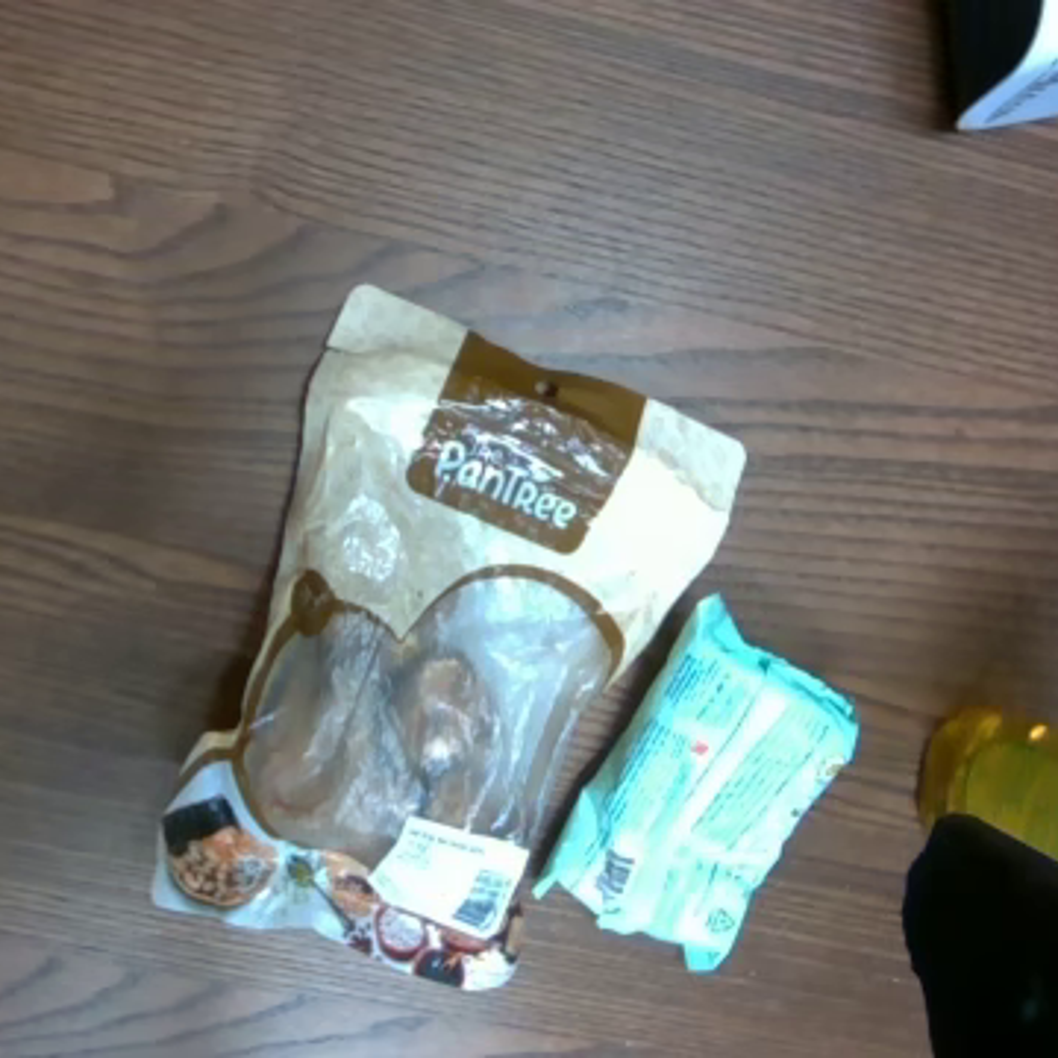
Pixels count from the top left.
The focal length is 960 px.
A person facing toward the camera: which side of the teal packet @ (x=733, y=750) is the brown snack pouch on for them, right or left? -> right
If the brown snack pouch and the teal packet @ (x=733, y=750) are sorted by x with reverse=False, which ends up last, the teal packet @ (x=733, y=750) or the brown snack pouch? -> the teal packet
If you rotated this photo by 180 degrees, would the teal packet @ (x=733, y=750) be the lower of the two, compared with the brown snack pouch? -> no
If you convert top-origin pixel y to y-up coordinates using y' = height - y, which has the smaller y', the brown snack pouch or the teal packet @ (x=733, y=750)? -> the teal packet
